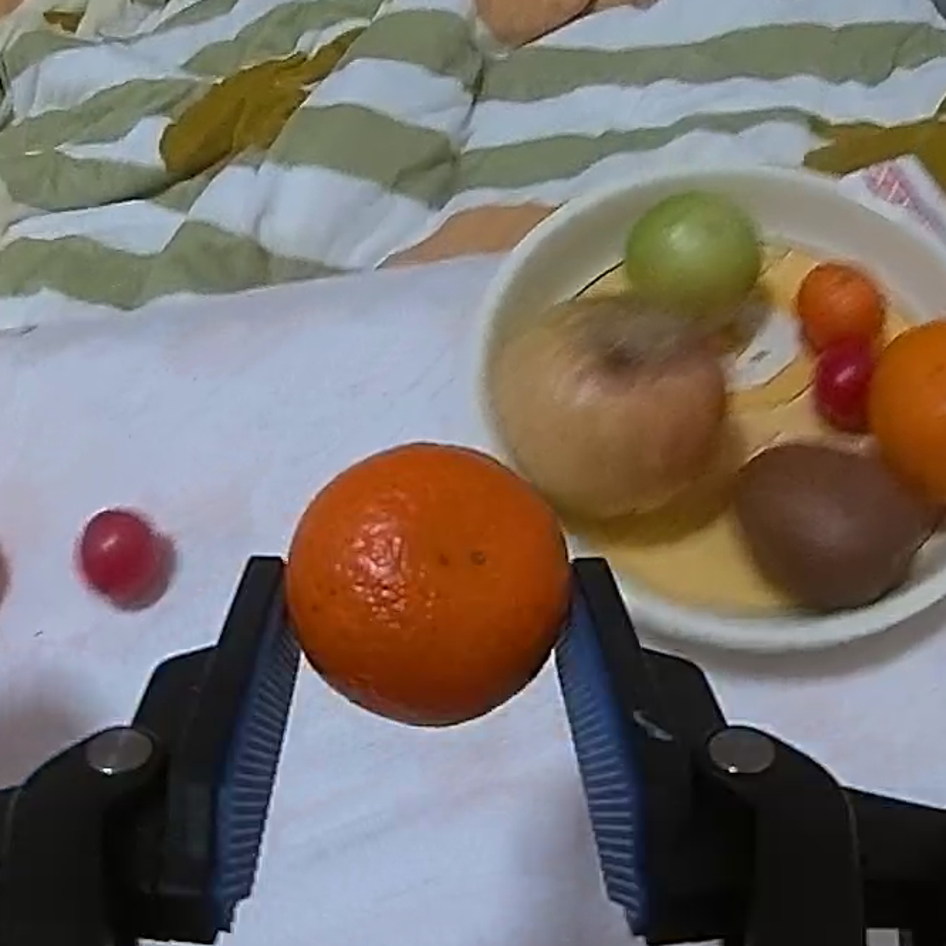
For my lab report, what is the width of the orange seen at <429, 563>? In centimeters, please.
3.5 centimeters

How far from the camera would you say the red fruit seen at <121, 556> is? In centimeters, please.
28.9 centimeters

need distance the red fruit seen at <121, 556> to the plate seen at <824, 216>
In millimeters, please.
301 millimeters

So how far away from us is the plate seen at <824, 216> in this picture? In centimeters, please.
32.7 centimeters

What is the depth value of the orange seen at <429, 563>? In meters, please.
0.102 meters

